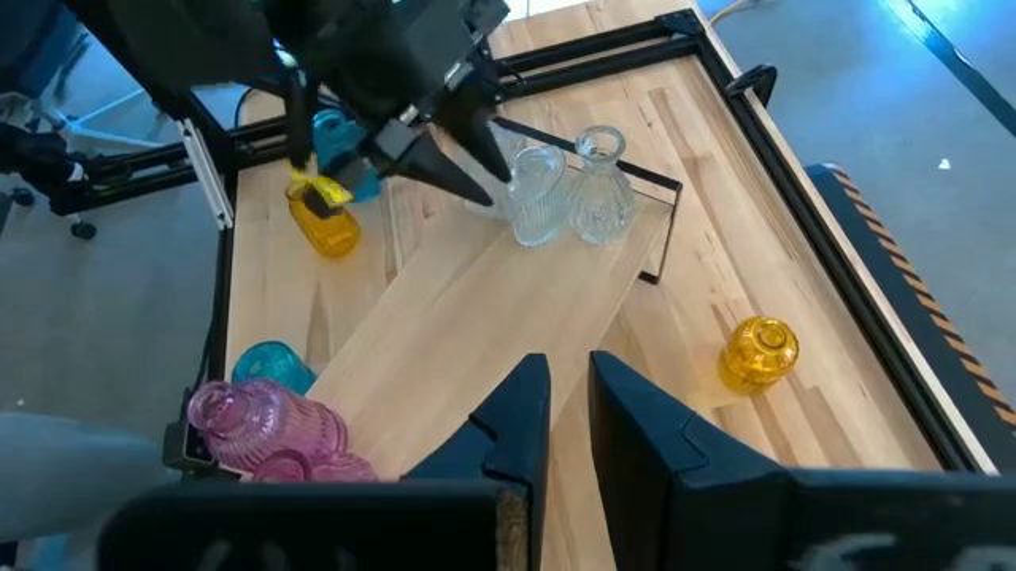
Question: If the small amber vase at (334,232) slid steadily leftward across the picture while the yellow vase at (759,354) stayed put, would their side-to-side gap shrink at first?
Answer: no

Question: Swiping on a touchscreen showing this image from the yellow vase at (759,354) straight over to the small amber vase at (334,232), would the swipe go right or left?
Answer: left

